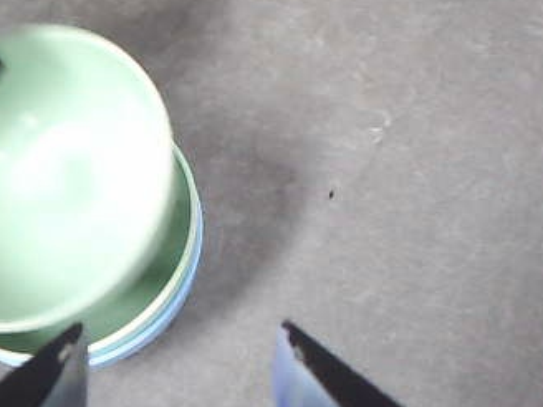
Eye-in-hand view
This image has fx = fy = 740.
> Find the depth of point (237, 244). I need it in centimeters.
41.2 cm
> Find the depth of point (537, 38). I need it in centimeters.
45.5 cm
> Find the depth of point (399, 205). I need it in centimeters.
41.6 cm
